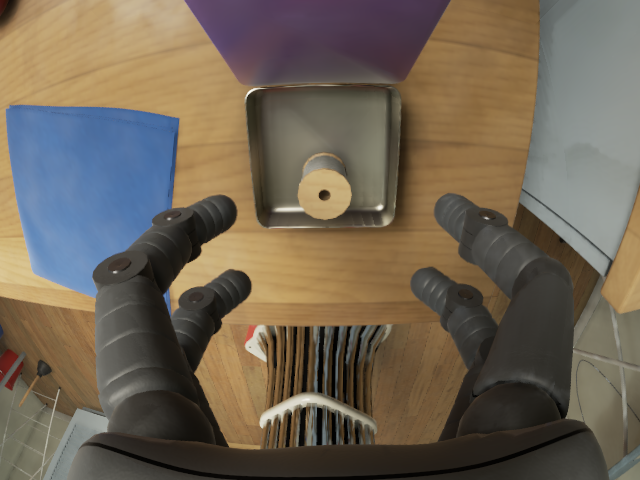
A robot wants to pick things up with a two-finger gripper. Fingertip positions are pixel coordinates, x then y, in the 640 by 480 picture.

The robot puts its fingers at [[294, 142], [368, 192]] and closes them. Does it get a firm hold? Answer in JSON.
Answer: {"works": true}

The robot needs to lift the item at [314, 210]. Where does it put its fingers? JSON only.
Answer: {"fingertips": [[285, 178], [365, 178]]}

